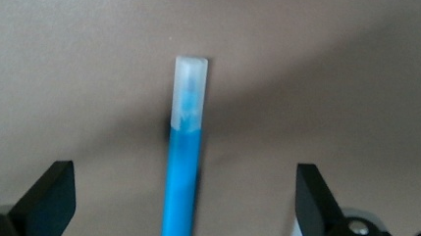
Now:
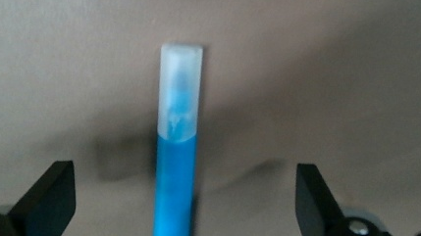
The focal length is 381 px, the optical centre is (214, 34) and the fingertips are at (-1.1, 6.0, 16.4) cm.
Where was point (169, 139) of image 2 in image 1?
[180, 130]
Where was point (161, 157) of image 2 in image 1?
[173, 143]
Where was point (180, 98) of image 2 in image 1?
[189, 99]
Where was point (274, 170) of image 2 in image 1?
[271, 151]
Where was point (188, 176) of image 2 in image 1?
[195, 159]
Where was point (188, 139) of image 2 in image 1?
[195, 130]
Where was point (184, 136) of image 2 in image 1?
[192, 128]
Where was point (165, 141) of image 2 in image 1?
[177, 132]
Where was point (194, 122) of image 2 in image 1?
[200, 118]
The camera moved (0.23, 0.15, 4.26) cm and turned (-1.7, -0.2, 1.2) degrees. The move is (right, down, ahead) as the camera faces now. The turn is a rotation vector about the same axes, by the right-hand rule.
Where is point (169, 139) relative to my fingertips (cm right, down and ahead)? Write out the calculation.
In image 1: (180, 130)
Lens distortion: small
Corrected for the turn = (180, 130) rotated by (1.7, 0.2, -1.2) degrees = (183, 119)
Parallax in y = 119 - 139 = -20 px
Pixels from centre = 119 - 34 = 85 px
Depth = (focal length * move down - pixels from centre * move ahead) / parallax = (381 * 0.15 - 85 * 4.26) / (-20) = (57.15 - 362.1) / (-20) = -304.95 / (-20) = 15.2 cm
Right of the camera = (x - centre x) * depth / focal length = (169 - 214) * 15.2 / 381 = -1.8 cm
Down from the camera = (y - centre y) * depth / focal length = (139 - 34) * 15.2 / 381 = 4.2 cm
Offset = (right, down, depth) - fingertips = (-1.8, 4.2, 15.2) - (-1.1, 6.0, 16.4) = (-0.7, -1.8, -1.2) cm
If I closed now, would that point be between the fingertips? no
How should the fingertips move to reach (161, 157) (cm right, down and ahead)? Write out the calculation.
In image 1: (173, 143)
Lens distortion: small
Corrected for the turn = (173, 143) rotated by (1.7, 0.2, -1.2) degrees = (177, 132)
Parallax in y = 132 - 157 = -25 px
Pixels from centre = 132 - 34 = 98 px
Depth = (focal length * move down - pixels from centre * move ahead) / parallax = (381 * 0.15 - 98 * 4.26) / (-25) = (57.15 - 417.48) / (-25) = -360.33 / (-25) = 14.4 cm
Right of the camera = (x - centre x) * depth / focal length = (161 - 214) * 14.4 / 381 = -2.0 cm
Down from the camera = (y - centre y) * depth / focal length = (157 - 34) * 14.4 / 381 = 4.6 cm
Offset = (right, down, depth) - fingertips = (-2.0, 4.6, 14.4) - (-1.1, 6.0, 16.4) = (-0.9, -1.4, -2.0) cm
If I closed now, would that point be between the fingertips? maybe
